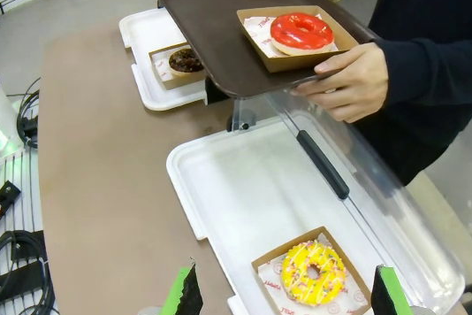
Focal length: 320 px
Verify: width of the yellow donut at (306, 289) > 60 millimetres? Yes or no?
yes
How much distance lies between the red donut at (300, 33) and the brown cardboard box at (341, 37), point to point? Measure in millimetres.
76 millimetres
